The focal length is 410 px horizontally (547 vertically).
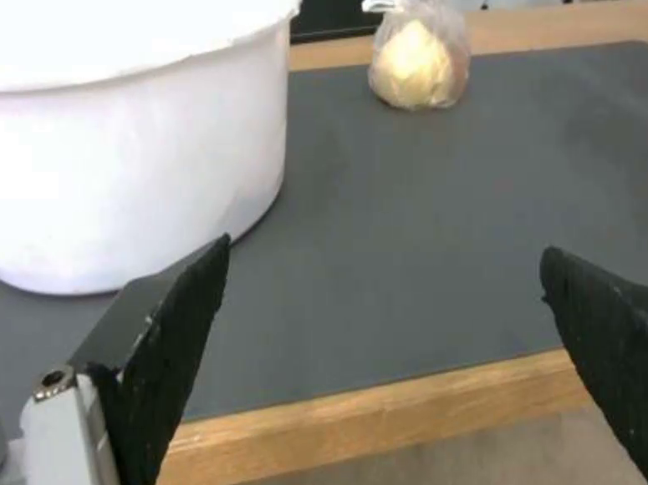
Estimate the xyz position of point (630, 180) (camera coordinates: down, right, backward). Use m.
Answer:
(-0.033, 0.217, -0.275)

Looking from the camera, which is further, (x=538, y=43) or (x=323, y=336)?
(x=538, y=43)

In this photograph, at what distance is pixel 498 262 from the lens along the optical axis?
22.1cm

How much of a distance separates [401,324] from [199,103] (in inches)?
4.67

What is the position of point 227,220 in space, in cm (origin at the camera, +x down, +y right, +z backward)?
(-0.8, -5.1, -22.1)

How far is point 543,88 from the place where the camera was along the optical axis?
408mm

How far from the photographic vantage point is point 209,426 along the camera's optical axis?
163 millimetres

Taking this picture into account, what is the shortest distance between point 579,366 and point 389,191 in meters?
0.18

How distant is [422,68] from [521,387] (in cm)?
24.1

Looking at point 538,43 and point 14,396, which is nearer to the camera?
point 14,396

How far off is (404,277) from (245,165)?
0.10 meters

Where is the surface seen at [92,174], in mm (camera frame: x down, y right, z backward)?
(-21, -95, -173)

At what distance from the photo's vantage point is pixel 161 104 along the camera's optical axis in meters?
0.17

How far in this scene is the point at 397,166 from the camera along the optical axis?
0.995 feet

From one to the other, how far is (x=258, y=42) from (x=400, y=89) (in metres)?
0.19

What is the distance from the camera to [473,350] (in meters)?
0.18

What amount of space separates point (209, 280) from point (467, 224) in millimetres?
179

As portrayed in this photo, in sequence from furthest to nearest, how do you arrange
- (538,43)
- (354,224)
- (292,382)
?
1. (538,43)
2. (354,224)
3. (292,382)

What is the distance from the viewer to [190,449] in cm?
15.9

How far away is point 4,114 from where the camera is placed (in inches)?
6.09

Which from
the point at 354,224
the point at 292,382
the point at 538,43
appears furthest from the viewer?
the point at 538,43

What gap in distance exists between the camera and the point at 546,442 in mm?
994

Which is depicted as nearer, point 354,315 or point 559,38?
point 354,315
